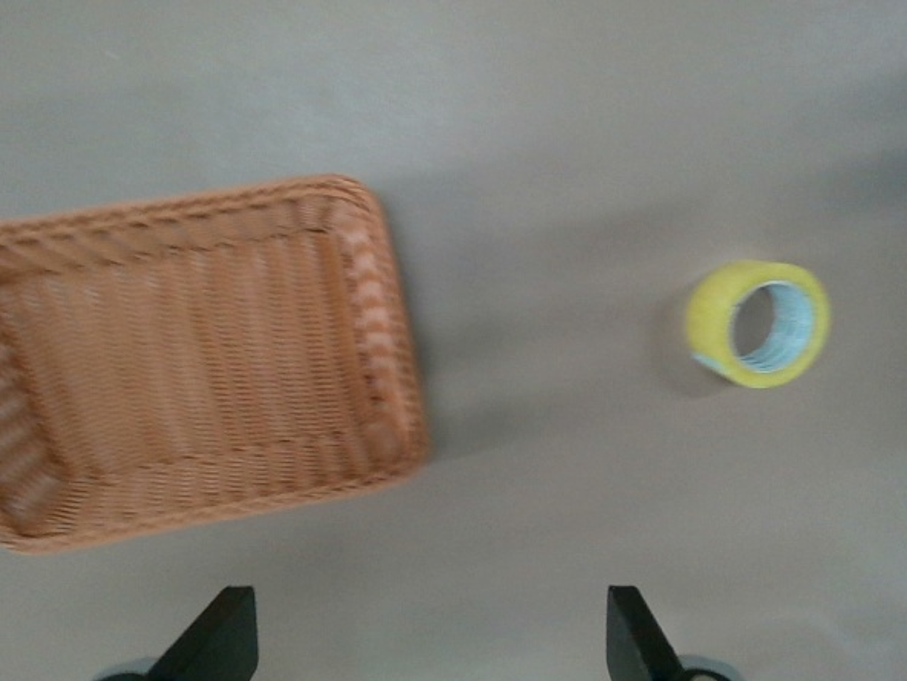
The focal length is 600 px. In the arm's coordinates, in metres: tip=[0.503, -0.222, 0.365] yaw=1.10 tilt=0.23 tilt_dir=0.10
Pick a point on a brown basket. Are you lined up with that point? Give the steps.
Brown basket: at (195, 359)
Where the gripper would land: (405, 343)
Error right in the image ≈ -0.175 m
Error up in the image ≈ -0.017 m
Image right, in the arm's axes = (cos(yaw), sin(yaw)) = (cos(1.10), sin(1.10)) = (0.454, 0.891)
Image up, in the arm's axes = (-sin(yaw), cos(yaw)) = (-0.891, 0.454)
Move = error right × image right + error up × image up = -0.175 × (0.454, 0.891) + (-0.017) × (-0.891, 0.454) = (-0.064, -0.164) m
New position = tip + move = (0.503, -0.222) + (-0.064, -0.164) = (0.439, -0.386) m
Length of the move = √((-0.064)² + (-0.164)²) = 0.176 m
Lined up (within 0.02 m)? 0.176 ≥ 0.02, so no
